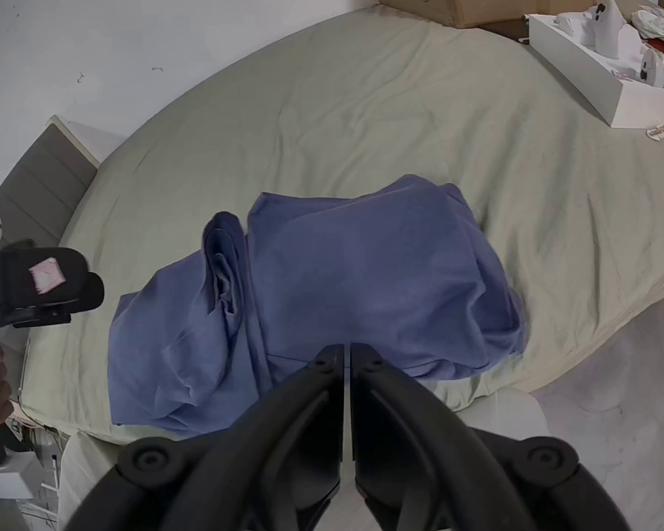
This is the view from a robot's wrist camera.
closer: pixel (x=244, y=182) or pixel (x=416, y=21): Pixel (x=244, y=182)
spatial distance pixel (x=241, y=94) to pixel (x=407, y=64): 0.41 m
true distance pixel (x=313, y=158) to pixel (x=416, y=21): 0.56 m
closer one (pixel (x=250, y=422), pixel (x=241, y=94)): Pixel (x=250, y=422)
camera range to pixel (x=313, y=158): 0.32 m
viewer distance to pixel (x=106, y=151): 1.00 m
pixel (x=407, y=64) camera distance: 0.38 m
